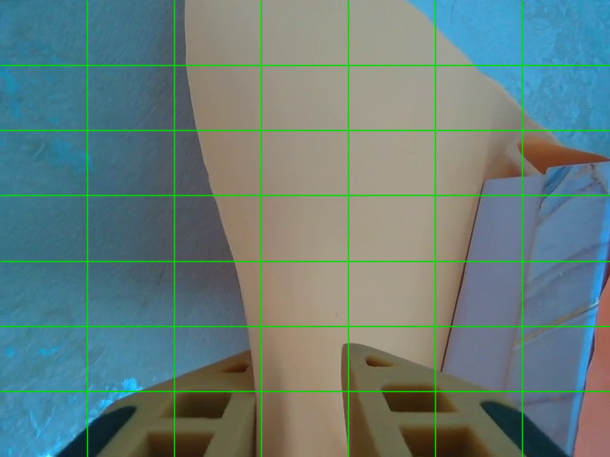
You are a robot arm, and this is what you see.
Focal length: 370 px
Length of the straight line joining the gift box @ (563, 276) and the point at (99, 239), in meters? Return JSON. {"answer_m": 0.185}
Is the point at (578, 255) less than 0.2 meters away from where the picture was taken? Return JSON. {"answer": true}
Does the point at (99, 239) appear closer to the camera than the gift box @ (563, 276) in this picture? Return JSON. {"answer": true}
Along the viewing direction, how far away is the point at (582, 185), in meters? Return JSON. {"answer_m": 0.164}
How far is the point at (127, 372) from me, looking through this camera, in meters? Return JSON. {"answer_m": 0.131}
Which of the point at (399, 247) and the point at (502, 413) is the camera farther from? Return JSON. {"answer": "point at (399, 247)"}
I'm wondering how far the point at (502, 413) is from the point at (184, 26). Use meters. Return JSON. {"answer_m": 0.152}
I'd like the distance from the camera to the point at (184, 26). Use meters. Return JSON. {"answer_m": 0.138}
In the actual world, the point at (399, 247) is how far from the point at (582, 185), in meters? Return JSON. {"answer_m": 0.085}
